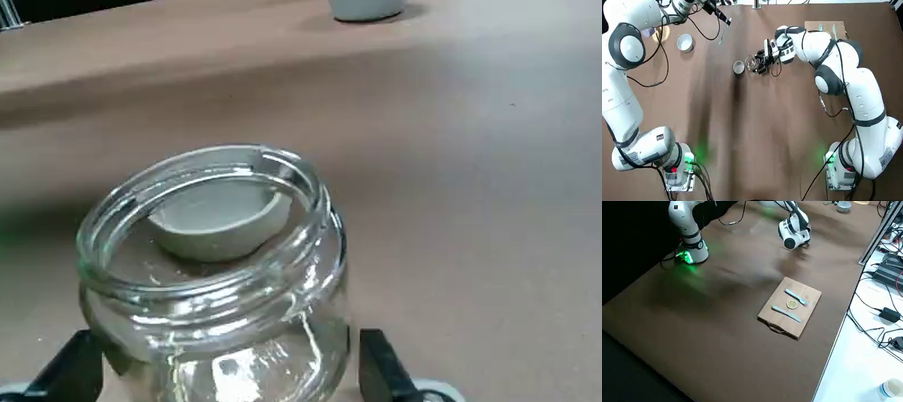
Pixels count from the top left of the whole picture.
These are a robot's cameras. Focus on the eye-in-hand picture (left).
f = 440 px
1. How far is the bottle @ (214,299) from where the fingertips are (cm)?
4.8
